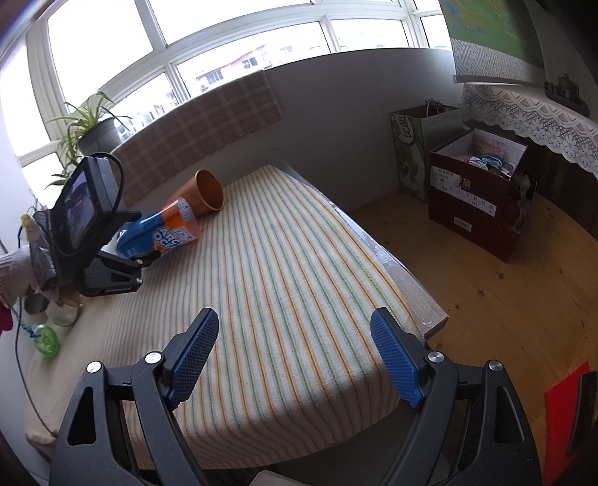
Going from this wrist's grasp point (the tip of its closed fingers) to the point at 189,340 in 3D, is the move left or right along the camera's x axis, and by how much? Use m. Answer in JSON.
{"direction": "left", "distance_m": 0.044}

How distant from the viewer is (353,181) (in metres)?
0.577

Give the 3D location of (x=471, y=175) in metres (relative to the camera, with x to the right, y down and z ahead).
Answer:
(0.331, -0.138, 0.321)

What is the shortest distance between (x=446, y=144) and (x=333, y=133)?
0.881 feet

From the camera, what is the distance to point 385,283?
156 mm

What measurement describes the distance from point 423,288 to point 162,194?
0.491 m

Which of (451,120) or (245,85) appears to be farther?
(451,120)

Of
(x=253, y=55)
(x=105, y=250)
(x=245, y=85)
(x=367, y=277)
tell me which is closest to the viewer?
(x=367, y=277)

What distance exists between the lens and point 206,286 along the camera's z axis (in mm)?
222

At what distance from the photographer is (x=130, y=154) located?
1.157 ft

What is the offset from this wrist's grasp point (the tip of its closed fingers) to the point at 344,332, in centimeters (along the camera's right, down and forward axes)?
(3.2, 1.9, 1.4)

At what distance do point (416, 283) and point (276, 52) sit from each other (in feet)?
4.247

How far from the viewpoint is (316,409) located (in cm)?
11.9

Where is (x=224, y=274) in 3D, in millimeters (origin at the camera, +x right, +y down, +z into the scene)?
(-72, 26, 227)

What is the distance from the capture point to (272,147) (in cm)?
45.7

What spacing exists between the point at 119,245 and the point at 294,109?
41.4 centimetres

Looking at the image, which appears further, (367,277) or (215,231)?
(215,231)

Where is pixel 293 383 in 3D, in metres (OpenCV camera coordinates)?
(-0.001, 0.084, 0.128)

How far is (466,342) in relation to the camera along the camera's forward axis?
0.930 ft

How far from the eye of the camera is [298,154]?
1.594 feet

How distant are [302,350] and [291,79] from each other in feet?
1.588

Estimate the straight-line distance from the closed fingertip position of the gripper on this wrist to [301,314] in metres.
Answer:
0.038

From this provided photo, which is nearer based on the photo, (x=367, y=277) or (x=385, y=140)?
(x=367, y=277)

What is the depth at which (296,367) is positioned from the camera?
0.135 metres

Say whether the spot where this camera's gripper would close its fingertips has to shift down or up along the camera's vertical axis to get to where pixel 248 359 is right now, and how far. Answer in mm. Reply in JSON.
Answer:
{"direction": "down", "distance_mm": 43}

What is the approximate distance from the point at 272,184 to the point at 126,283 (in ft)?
0.824

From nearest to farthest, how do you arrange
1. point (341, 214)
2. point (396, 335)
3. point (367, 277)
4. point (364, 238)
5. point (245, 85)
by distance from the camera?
point (396, 335) → point (367, 277) → point (364, 238) → point (341, 214) → point (245, 85)
